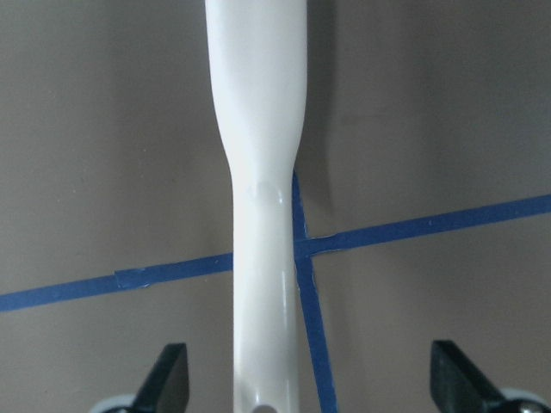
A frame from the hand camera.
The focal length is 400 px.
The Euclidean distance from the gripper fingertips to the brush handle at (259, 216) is 58 mm.
